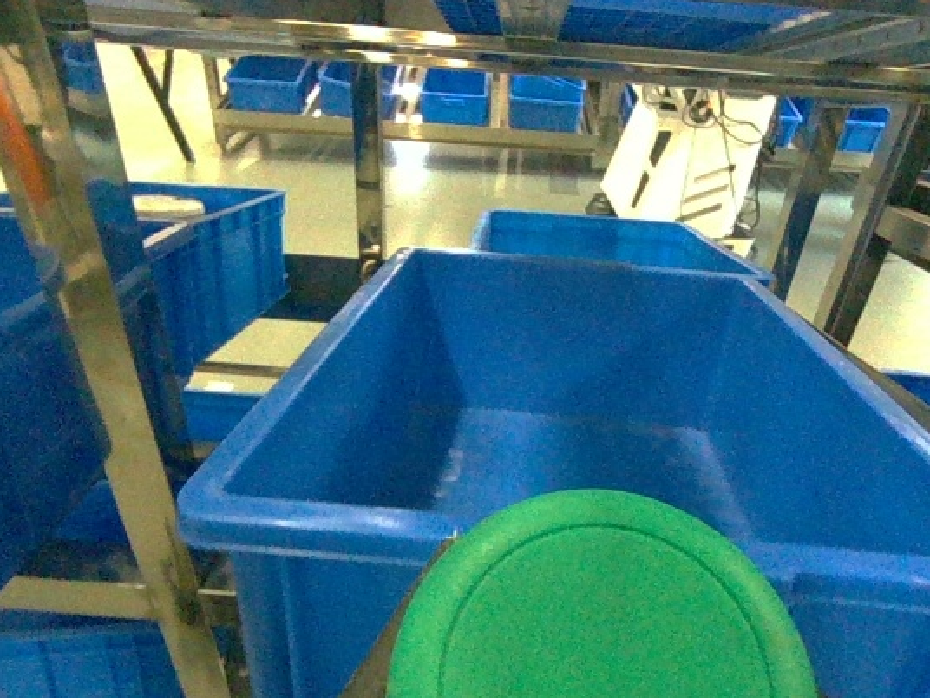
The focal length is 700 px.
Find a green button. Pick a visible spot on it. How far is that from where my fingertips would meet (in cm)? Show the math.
Where the fingertips would meet: pixel (560, 563), depth ~ 10.1 cm
Green button: pixel (606, 662), depth ~ 6.6 cm
Ahead = object depth - fingertip depth = 6.6 - 10.1 = -3.5 cm
Right of the fingertips ~ 0.1 cm
Down from the fingertips ~ 0.2 cm
Straight-line distance = sqrt(ahead**2 + right**2 + down**2) = sqrt((-3.5)**2 + 0.1**2 + 0.2**2) = 3.5 cm
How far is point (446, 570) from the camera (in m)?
0.070
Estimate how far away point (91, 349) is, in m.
0.363
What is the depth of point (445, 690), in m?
0.063
